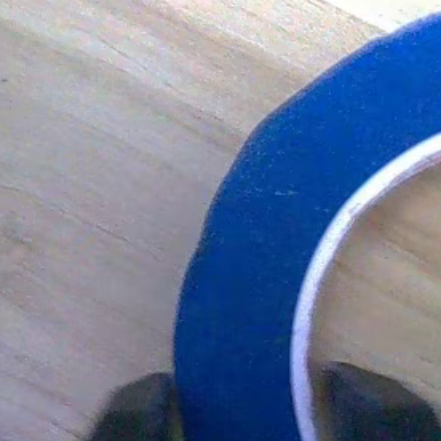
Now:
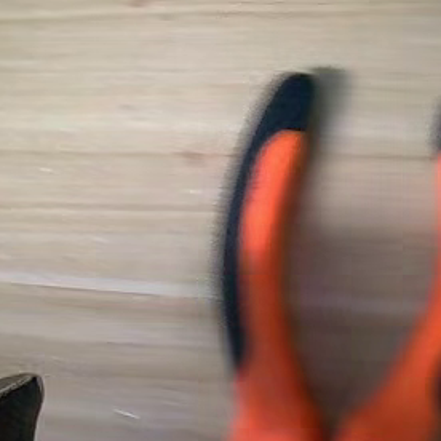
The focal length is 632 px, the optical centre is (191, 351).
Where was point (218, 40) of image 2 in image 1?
out of view
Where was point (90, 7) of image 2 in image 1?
out of view
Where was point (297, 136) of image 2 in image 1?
out of view
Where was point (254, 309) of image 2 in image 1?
out of view
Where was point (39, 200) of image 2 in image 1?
out of view
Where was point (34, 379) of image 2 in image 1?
on the gripper
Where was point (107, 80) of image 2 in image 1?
out of view
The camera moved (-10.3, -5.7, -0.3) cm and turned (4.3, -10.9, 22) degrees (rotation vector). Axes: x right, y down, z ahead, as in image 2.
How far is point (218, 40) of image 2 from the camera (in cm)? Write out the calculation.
In image 1: out of view, so can't triangulate
Depth ≈ 15.6 cm
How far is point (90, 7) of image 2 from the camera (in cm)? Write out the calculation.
In image 1: out of view, so can't triangulate
Depth ≈ 16.6 cm
